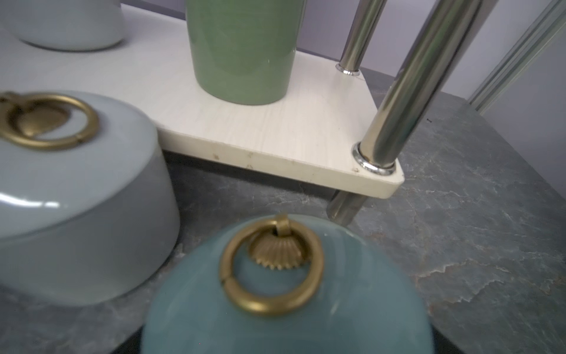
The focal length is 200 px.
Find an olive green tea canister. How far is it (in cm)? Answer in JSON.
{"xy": [242, 33], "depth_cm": 11.9}
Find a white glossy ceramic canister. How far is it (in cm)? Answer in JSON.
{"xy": [63, 25], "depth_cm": 14.0}
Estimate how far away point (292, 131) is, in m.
0.142
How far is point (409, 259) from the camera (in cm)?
16.8
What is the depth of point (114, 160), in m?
0.073
